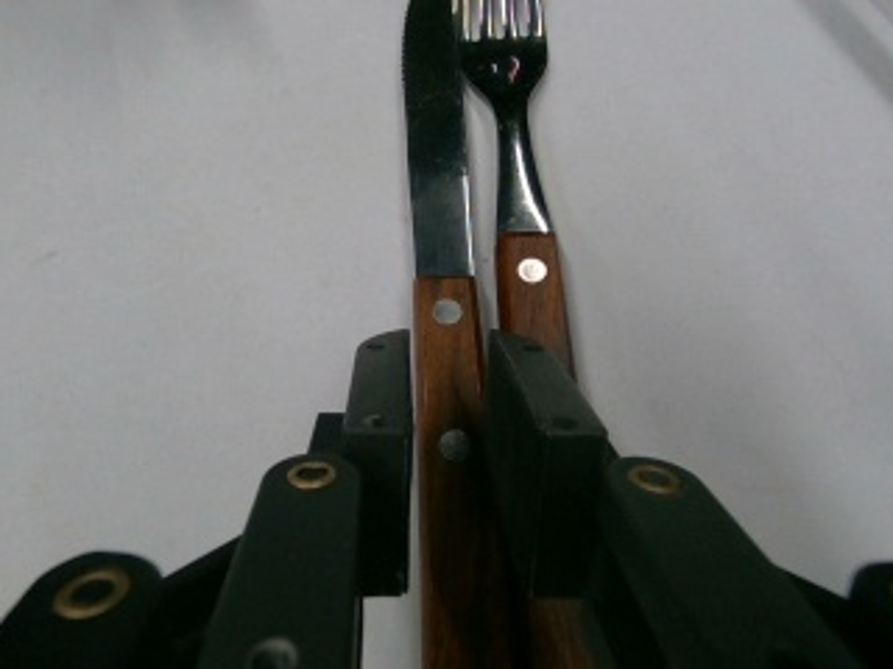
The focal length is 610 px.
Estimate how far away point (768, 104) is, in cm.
14.6
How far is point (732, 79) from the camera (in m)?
0.150
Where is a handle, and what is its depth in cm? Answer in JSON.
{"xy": [473, 623], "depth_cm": 8.3}
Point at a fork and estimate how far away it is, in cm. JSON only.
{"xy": [500, 65], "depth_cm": 15.5}
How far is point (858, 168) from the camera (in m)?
0.137
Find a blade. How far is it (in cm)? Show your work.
Position in the image: (439, 185)
Endpoints: (409, 139), (465, 136)
Apparent span = √((465 − 409)² + (139 − 136)²) = 56 px
Actual span ≈ 1.3 cm
Distance = focal length × actual span ÷ apparent span = 610 × 1.3 ÷ 56 = 14.2 cm
